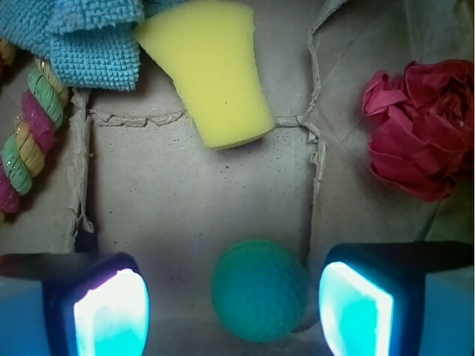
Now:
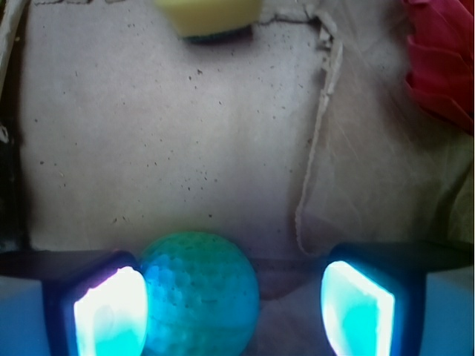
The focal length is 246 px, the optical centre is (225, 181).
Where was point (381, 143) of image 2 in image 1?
[363, 203]
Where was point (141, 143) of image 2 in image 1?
[189, 221]
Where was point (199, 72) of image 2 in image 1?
[227, 167]
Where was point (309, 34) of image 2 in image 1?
[301, 133]
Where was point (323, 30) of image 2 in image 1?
[310, 133]
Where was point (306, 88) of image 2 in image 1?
[303, 170]
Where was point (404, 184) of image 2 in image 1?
[385, 230]
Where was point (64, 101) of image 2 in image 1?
[132, 197]
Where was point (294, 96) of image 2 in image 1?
[295, 176]
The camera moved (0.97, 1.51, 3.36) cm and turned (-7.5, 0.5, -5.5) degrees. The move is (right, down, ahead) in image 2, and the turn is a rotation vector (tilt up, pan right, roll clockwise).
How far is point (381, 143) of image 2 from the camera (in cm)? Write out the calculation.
Same point in image 1: (363, 203)
Lens distortion: too large to triangulate
Depth ≈ 8.3 cm
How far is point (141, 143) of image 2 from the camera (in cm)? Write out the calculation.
Same point in image 1: (189, 221)
Lens distortion: small
With the camera's turn undone = (189, 221) rotated by (7.5, -0.5, 5.5) degrees = (185, 185)
Disparity in x = 185 - 141 = 44 px
Pixels from centre = 185 - 225 = -40 px
Depth = (focal length × move right - pixels from centre × move ahead) / disparity = (246 × 0.97 - (-40) × 3.36) / 44 = (238.62 - (-134.4)) / 44 = 373.02 / 44 = 8.5 cm
